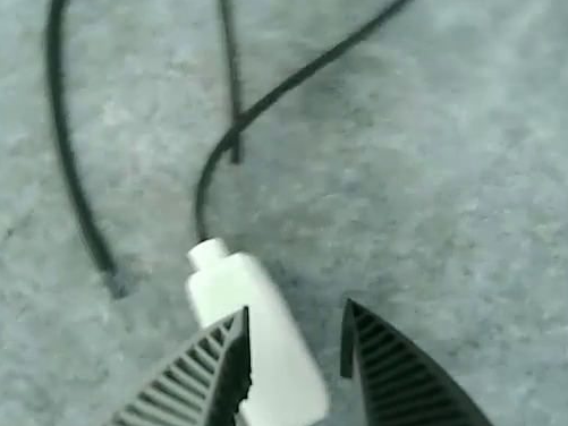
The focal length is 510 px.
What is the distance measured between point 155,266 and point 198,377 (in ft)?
0.230

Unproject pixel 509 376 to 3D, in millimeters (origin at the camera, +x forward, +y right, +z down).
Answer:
(165, 74, 54)

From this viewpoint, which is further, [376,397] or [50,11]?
[50,11]

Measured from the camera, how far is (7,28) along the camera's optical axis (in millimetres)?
170

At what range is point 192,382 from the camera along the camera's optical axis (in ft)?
0.310

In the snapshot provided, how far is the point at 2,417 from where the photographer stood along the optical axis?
5.94 inches

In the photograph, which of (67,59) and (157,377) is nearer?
(157,377)

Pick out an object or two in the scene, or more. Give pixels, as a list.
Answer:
- white outlet socket (255, 346)

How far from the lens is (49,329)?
6.14 inches

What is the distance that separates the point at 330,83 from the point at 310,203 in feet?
0.139

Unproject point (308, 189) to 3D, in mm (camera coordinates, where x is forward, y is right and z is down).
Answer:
(169, 8, -8)

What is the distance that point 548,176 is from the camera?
177mm

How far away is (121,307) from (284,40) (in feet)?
0.336

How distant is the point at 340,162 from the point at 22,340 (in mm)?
112

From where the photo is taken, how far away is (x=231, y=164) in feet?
0.552

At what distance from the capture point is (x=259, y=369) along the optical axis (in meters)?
0.140

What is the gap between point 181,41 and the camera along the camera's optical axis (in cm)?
17.4

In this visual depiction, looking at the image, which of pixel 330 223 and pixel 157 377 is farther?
pixel 330 223
